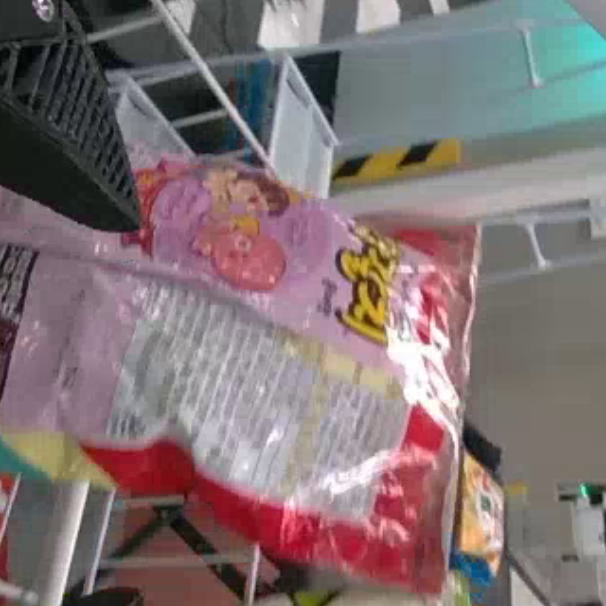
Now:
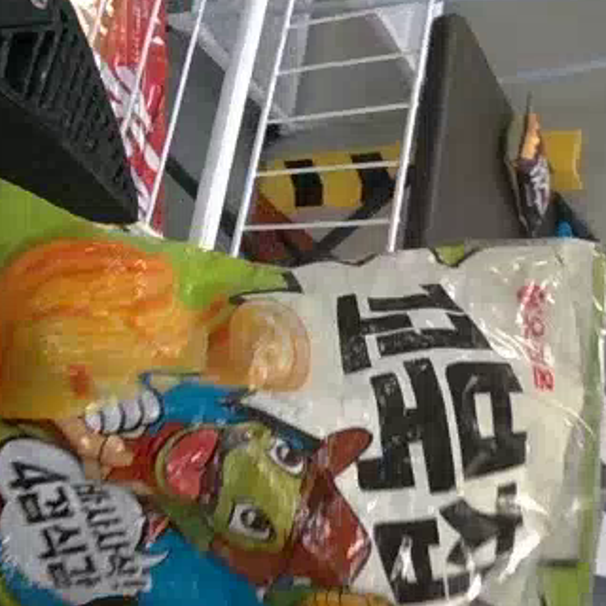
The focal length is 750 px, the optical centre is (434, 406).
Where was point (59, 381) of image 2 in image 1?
out of view
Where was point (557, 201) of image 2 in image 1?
hidden
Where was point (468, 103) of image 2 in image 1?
hidden
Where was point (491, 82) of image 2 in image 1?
hidden
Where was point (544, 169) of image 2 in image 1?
hidden
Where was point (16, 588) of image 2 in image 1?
out of view
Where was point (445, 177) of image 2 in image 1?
hidden
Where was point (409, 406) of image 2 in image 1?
out of view
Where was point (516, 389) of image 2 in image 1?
out of view
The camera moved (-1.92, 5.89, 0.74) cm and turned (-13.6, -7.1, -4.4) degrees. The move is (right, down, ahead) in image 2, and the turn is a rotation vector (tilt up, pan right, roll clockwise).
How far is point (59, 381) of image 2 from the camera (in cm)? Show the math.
Match in image 1: out of view, so can't triangulate
Depth by eye ≈ 19.8 cm
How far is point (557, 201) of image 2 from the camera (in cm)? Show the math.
Match in image 1: hidden, so can't triangulate
Depth by eye ≈ 153.6 cm
